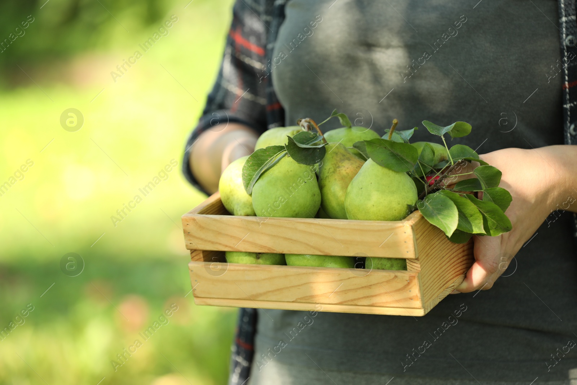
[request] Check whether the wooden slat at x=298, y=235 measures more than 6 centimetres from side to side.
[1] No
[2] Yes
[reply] [1] No
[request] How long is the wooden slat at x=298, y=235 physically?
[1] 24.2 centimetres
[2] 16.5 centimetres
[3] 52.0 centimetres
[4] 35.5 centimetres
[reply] [1] 24.2 centimetres
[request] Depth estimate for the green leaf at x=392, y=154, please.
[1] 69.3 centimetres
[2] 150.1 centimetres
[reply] [1] 69.3 centimetres
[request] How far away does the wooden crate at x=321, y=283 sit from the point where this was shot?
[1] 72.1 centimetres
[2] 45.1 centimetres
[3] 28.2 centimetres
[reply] [1] 72.1 centimetres
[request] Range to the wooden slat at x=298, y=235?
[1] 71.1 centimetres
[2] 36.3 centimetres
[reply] [1] 71.1 centimetres
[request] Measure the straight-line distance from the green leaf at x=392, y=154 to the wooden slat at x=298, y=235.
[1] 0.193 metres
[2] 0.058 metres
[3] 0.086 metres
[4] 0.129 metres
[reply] [4] 0.129 metres
